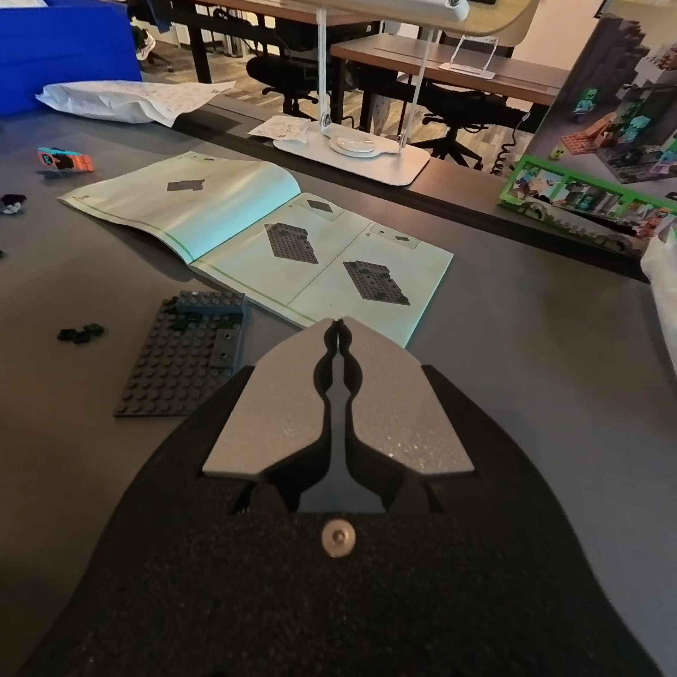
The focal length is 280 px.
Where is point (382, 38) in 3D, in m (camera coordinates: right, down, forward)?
(0.252, -1.711, 1.619)

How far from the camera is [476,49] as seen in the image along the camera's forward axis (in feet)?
5.130

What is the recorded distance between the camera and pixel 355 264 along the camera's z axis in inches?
11.00

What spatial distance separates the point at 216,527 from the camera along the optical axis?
0.167 ft

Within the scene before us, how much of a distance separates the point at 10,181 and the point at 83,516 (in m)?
0.389

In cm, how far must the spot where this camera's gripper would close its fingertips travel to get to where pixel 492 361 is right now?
14.9

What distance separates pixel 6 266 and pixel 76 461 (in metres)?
0.200

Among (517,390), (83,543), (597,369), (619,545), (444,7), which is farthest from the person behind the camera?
(444,7)

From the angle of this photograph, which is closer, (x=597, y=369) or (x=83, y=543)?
(x=83, y=543)

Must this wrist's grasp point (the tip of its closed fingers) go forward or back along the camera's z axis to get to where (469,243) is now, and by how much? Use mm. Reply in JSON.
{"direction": "forward", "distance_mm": 184}

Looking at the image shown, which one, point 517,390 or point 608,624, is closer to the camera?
point 608,624

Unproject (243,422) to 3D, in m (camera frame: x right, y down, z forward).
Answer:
(-0.025, 0.022, 0.075)

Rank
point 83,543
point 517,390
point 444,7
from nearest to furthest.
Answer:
point 83,543 → point 517,390 → point 444,7

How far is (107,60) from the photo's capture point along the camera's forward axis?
1.606 feet

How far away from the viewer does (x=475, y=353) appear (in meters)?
0.228

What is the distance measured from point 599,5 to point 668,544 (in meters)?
4.411

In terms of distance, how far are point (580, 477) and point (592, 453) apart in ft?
0.075

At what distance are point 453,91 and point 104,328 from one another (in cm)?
184.5

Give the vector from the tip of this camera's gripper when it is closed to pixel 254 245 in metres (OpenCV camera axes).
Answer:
(-0.082, -0.082, 0.133)

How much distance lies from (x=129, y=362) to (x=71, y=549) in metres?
0.104

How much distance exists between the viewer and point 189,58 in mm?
3555

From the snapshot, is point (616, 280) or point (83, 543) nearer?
point (83, 543)

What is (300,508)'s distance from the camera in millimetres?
152

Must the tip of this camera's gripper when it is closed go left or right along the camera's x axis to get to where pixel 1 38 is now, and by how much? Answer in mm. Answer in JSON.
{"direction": "left", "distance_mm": 441}

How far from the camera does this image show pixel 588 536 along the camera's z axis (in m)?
0.156

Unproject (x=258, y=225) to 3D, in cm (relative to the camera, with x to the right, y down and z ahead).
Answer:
(-8.4, -11.9, 29.9)

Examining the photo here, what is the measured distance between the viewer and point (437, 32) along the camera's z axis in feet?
6.744
